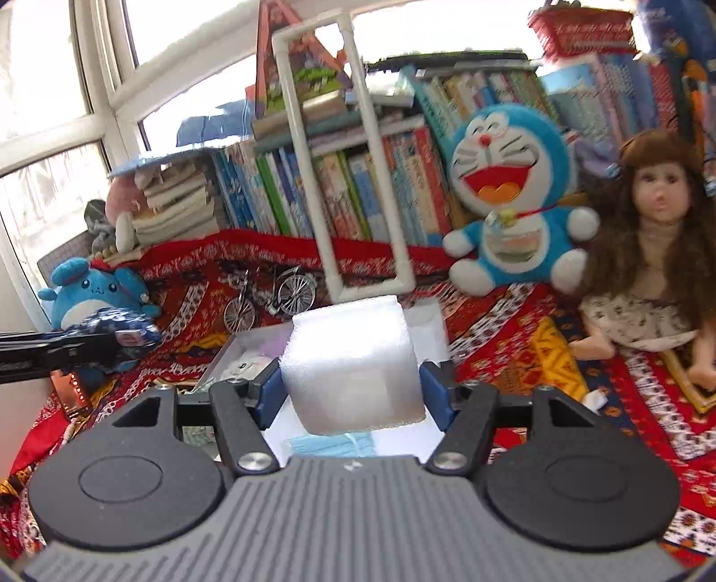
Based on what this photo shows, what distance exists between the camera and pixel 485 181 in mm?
369

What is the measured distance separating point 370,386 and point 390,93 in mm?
457

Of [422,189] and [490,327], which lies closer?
[490,327]

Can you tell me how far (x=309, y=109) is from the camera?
1.536 ft

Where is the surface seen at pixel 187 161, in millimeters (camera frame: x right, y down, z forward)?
(-291, -216, 498)

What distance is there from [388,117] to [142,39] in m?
0.796

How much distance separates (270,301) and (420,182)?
31.0 centimetres

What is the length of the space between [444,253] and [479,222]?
0.082 meters

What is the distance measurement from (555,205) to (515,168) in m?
0.075

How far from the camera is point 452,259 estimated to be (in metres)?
0.494

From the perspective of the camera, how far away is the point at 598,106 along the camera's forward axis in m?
0.362

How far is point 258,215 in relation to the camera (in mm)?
524

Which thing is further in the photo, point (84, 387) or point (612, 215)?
point (84, 387)

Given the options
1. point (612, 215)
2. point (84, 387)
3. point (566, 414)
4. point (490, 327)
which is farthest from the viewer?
point (84, 387)

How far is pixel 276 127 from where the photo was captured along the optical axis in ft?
1.589

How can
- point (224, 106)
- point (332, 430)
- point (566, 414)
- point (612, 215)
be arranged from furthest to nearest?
point (224, 106)
point (612, 215)
point (332, 430)
point (566, 414)

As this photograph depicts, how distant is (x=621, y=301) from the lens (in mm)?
266

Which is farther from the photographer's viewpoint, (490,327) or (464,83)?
(464,83)

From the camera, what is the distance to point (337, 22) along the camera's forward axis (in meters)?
0.395

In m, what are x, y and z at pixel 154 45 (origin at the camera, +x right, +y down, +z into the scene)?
(-0.546, -0.654, 0.605)

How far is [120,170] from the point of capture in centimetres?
45.7

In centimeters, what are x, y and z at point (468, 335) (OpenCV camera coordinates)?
(13.2, 5.7, 37.0)

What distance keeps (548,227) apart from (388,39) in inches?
19.49
